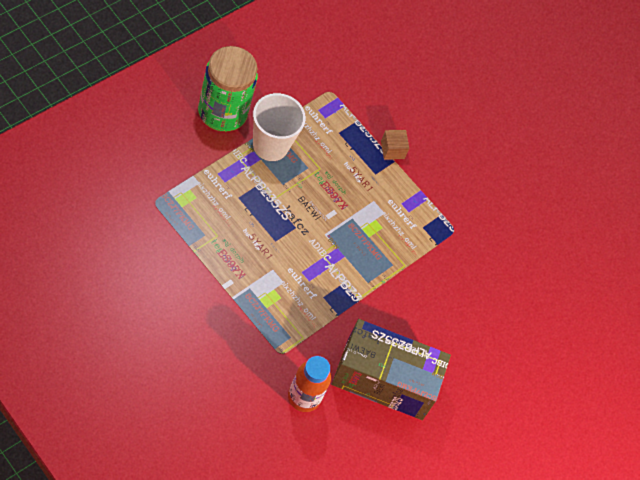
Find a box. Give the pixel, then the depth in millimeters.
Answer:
(391,369), 1886 millimeters

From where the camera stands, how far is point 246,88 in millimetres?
1994

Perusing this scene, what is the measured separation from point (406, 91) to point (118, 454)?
0.675m

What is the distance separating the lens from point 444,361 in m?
1.904

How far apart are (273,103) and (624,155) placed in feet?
1.711

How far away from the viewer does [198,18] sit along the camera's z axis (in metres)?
3.047

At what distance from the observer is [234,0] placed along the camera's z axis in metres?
3.082

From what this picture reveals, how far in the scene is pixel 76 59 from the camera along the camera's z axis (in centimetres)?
295.3

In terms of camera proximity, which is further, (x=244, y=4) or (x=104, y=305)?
(x=244, y=4)

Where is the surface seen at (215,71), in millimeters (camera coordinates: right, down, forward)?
(-136, -219, 1983)

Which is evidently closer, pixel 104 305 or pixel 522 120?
pixel 104 305

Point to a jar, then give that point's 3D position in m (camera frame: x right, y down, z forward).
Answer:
[228,88], at (-0.119, -0.197, 1.983)

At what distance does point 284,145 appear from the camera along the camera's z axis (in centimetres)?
202.3

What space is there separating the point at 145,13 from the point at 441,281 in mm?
1227

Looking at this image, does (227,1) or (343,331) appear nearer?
(343,331)

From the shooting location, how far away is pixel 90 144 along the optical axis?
2034 mm

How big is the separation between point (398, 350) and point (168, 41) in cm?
129.3

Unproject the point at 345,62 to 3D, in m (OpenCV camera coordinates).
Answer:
(0.036, -0.253, 2.166)

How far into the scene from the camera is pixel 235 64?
6.540 ft
